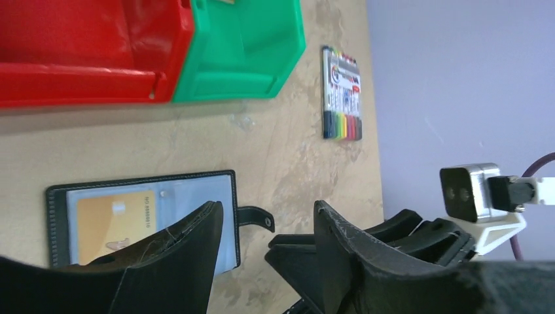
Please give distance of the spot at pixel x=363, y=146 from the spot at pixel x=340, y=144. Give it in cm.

8.3 centimeters

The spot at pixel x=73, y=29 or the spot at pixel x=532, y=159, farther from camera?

the spot at pixel x=532, y=159

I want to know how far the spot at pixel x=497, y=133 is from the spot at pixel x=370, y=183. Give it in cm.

22.2 centimeters

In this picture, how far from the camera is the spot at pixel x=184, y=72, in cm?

20.2 centimeters

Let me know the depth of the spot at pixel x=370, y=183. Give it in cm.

54.3 centimeters

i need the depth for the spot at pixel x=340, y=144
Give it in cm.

46.2 centimeters

